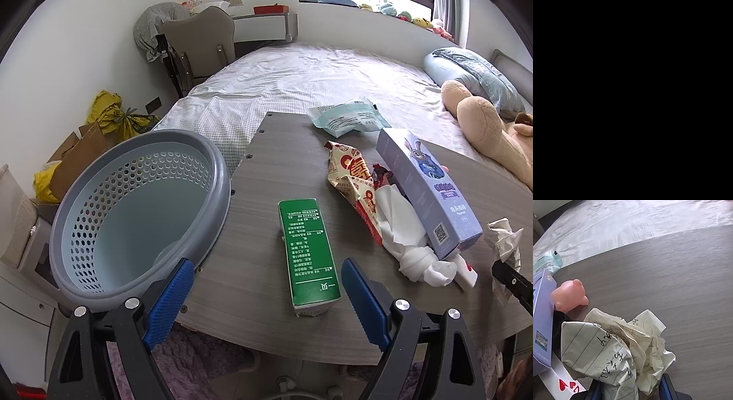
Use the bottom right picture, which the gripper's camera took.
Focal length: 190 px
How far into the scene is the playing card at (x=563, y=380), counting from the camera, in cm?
Its depth is about 14.1 centimeters.
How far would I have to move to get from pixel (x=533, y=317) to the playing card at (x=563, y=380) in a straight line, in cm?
Close to 6.4 centimeters.
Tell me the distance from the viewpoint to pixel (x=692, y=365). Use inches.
It's roughly 5.1 inches from the lens.
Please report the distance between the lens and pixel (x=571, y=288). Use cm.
It's about 20.9 centimeters away.
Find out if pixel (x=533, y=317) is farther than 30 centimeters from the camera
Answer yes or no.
no
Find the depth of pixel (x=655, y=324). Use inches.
4.9 inches, roughly.
